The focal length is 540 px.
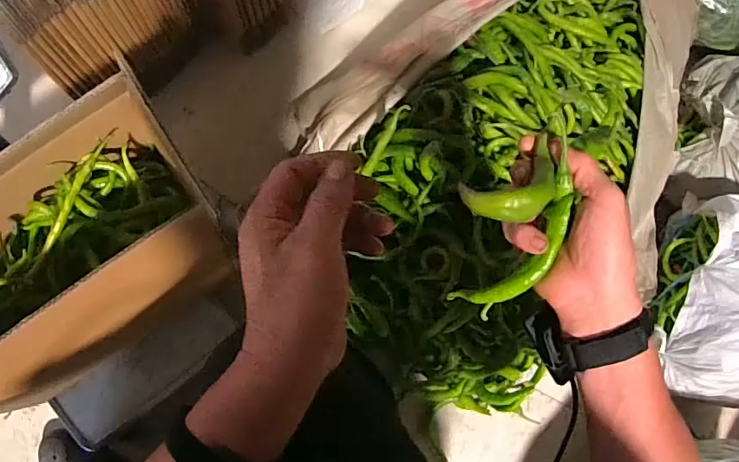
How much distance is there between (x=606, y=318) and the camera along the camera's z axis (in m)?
0.352

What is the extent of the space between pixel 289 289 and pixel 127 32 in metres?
0.530

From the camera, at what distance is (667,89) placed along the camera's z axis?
73.5 centimetres

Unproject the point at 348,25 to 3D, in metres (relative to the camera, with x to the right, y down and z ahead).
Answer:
(-0.038, -0.366, 0.907)

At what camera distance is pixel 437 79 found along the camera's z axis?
738 millimetres

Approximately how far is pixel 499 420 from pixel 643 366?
0.543 metres

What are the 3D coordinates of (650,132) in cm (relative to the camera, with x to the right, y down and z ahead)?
(43.3, -14.0, 73.1)

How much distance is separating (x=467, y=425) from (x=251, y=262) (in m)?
0.670

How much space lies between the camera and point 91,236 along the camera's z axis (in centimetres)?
51.6

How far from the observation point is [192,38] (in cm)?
80.0

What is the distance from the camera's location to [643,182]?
0.742 meters

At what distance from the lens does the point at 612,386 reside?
355 millimetres

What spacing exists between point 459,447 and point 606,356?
1.789 feet

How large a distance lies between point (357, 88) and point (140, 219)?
0.405m

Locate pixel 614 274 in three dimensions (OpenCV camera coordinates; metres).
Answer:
(0.170, 0.034, 0.345)

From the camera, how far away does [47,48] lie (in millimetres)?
525

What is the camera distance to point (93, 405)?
0.623 meters
